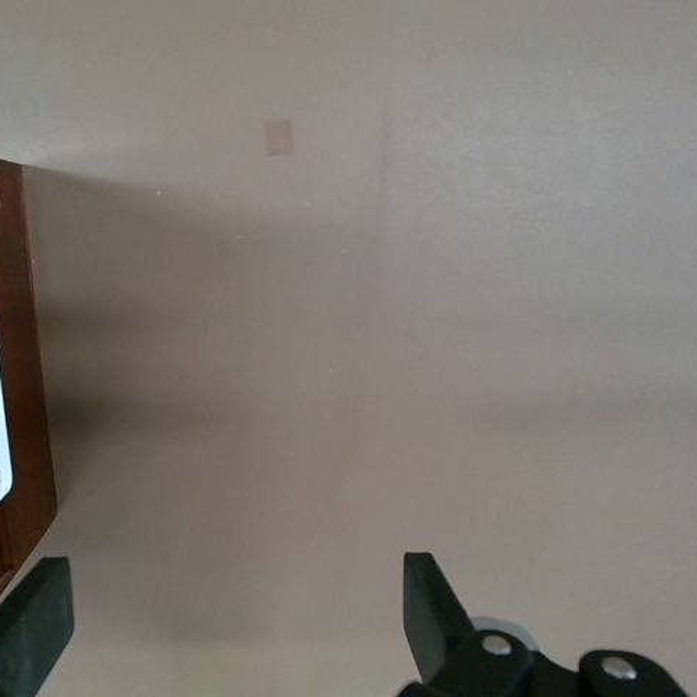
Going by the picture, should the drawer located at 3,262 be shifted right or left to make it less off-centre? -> Right.
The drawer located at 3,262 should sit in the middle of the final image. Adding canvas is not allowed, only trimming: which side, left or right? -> Right.
